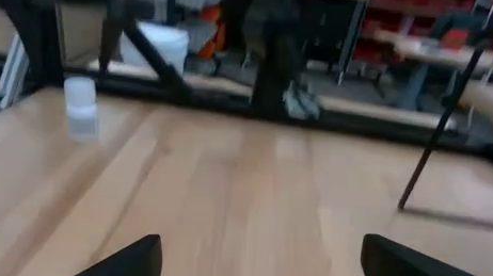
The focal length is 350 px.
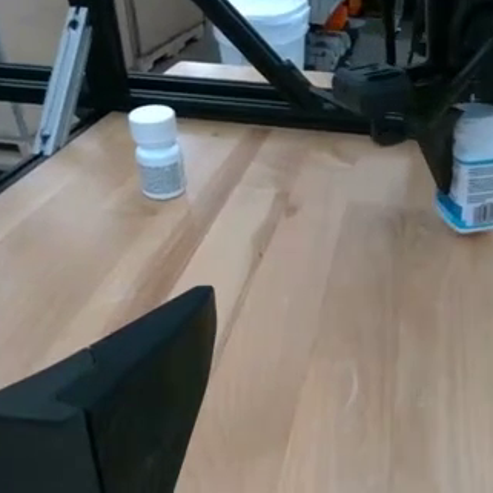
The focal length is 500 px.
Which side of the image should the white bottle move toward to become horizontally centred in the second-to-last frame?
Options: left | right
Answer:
right
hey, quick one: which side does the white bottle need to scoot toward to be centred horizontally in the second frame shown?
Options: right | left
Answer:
right
